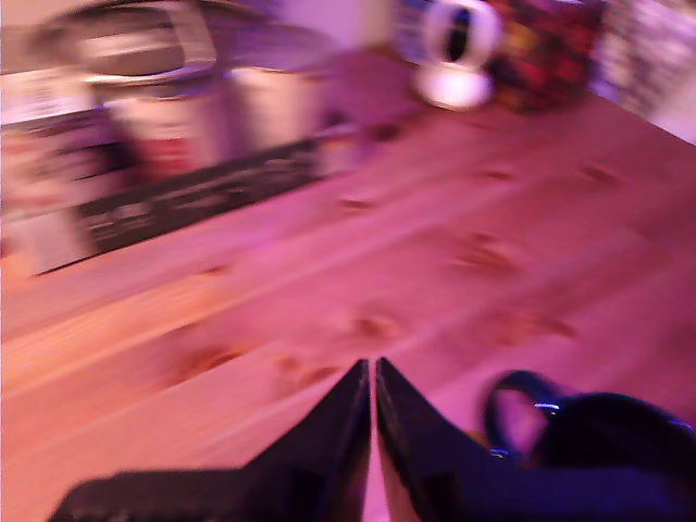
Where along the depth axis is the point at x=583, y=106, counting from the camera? About 63.1 centimeters
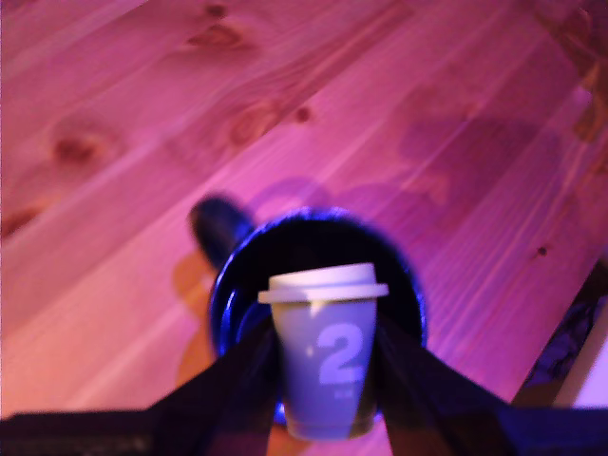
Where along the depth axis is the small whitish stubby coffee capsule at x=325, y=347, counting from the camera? About 10.1 centimeters
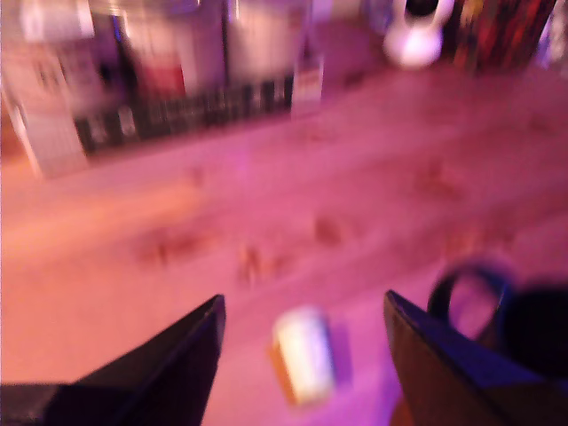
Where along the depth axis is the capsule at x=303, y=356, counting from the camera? About 22.5 centimeters
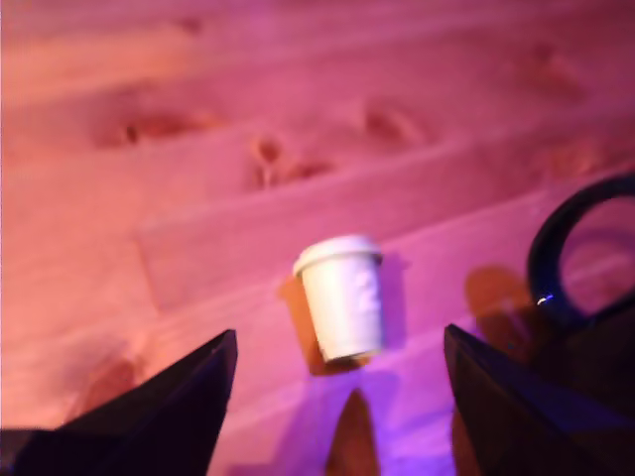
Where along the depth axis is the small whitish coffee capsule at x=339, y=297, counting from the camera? About 16.1 centimeters
